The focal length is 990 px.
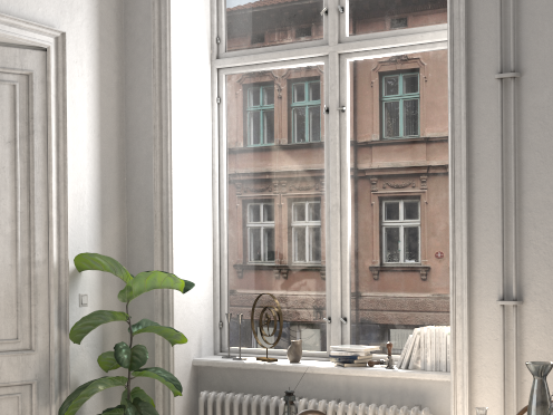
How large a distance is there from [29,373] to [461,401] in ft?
7.92

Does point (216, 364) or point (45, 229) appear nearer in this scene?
point (45, 229)

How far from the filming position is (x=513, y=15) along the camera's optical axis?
16.8ft

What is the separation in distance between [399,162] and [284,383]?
59.6 inches

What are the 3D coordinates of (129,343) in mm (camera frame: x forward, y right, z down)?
(6273, -940, 868)

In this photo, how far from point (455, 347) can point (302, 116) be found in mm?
1867

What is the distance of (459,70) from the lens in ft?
17.3

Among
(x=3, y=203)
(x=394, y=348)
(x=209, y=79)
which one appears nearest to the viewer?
(x=3, y=203)

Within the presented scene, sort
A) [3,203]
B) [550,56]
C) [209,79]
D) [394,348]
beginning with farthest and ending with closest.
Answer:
[209,79]
[394,348]
[3,203]
[550,56]

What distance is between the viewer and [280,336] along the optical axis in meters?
6.03

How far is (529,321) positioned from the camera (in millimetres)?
5061

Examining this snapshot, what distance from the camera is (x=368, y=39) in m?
6.08

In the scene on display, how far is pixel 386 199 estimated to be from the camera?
19.7 feet

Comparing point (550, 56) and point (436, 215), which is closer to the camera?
point (550, 56)

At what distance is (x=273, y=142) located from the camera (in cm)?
640

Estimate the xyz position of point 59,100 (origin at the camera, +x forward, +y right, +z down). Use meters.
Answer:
(5.77, -1.27, -0.62)

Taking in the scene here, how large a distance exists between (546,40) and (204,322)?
277cm

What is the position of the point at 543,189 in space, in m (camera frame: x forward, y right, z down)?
(5.05, 1.35, -0.09)

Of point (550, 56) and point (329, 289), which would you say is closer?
point (550, 56)

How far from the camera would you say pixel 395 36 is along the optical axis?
600 cm

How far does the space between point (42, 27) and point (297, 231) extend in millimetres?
1986

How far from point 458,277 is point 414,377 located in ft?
2.28

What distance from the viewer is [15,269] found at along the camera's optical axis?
557 cm
